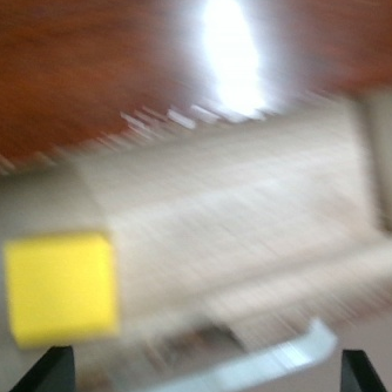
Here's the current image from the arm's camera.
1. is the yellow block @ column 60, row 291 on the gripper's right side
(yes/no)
No
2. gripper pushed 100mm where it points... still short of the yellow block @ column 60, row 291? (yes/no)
No
